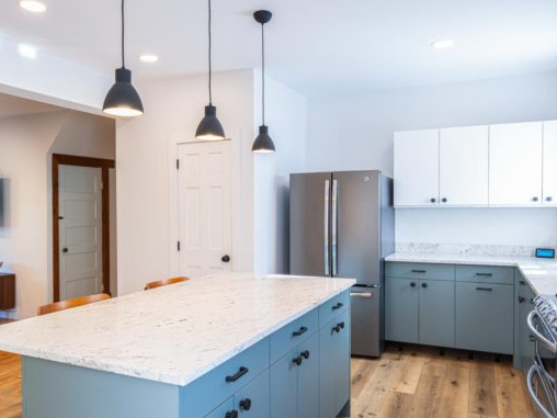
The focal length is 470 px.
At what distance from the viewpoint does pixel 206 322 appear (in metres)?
1.91

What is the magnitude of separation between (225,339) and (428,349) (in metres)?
3.41

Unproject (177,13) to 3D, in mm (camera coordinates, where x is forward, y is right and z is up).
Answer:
(3034, -648, 1242)

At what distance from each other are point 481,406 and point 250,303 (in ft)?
6.49

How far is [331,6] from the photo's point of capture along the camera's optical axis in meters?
2.95

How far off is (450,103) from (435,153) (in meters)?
0.69

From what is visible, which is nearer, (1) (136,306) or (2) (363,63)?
(1) (136,306)

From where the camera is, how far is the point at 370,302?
13.7ft

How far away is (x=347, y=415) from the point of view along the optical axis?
3031 mm

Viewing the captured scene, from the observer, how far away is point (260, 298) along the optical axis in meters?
2.39

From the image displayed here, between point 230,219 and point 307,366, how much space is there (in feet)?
7.06

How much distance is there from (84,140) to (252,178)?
302 cm

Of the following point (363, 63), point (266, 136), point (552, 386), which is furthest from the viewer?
point (363, 63)

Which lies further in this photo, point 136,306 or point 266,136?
point 266,136

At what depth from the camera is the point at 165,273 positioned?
4.54m

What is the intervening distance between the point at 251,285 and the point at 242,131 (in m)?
1.82

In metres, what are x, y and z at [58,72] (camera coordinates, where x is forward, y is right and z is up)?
(3.97, -1.85, 1.14)

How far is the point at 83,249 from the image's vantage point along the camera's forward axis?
20.8 feet

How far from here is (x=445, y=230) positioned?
4748mm

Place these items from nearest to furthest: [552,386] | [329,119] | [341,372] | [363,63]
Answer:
[552,386] → [341,372] → [363,63] → [329,119]

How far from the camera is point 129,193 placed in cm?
473

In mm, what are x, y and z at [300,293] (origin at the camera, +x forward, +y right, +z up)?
(2530, 119, -452)
